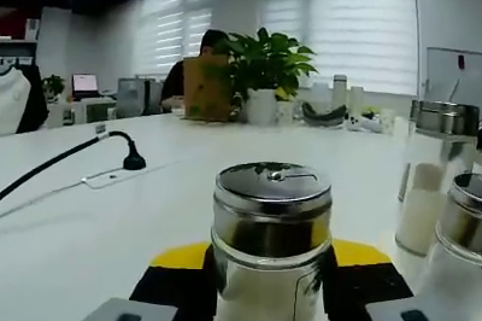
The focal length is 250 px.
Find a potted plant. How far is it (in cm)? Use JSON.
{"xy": [268, 62], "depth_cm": 86.8}
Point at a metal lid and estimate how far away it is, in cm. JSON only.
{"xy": [450, 118], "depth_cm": 14.6}
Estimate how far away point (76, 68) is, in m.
3.59
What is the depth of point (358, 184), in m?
0.34
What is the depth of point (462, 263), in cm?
6.8
